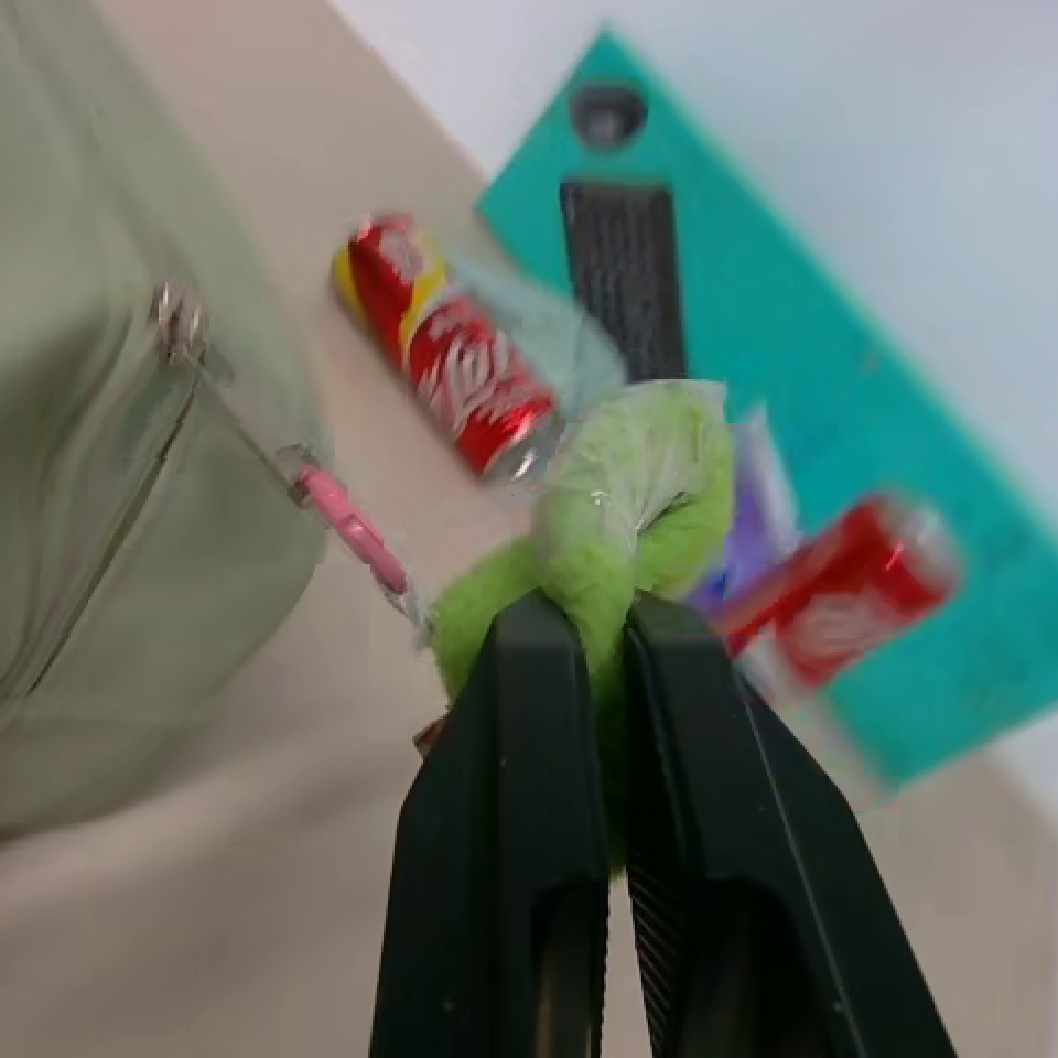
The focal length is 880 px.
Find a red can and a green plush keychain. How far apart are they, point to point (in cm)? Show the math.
Red can: at (459, 362), depth ≈ 41.5 cm
Green plush keychain: at (631, 516), depth ≈ 9.6 cm
Offset across the image ≈ 8.4 cm
Depth offset = 41.5 - 9.6 = 31.9 cm
Straight-line distance = sqrt(offset across the image^2 + depth offset^2) = sqrt(8.4^2 + 31.9^2) = 33.0 cm
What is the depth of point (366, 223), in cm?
43.5
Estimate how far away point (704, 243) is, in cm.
52.7
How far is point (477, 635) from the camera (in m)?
0.091
